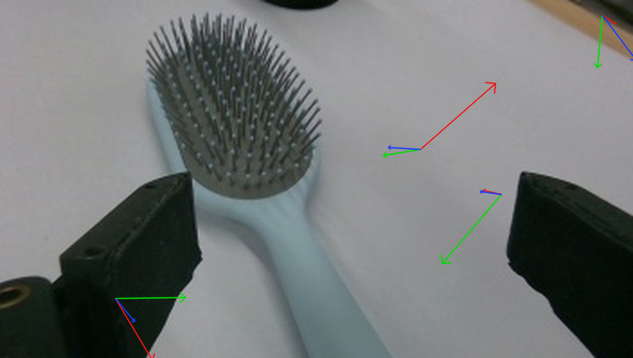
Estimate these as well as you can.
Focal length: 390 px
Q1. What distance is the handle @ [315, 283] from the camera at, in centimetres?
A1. About 16.8 centimetres

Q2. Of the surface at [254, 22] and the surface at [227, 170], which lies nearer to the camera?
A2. The surface at [227, 170]

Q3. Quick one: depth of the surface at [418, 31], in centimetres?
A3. About 29.9 centimetres

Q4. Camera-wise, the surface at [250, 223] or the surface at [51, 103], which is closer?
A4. The surface at [250, 223]

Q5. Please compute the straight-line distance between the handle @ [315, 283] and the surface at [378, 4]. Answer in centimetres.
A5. About 24.0 centimetres

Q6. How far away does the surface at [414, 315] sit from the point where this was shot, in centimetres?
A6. About 17.4 centimetres

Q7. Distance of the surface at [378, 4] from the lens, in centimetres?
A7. About 31.1 centimetres

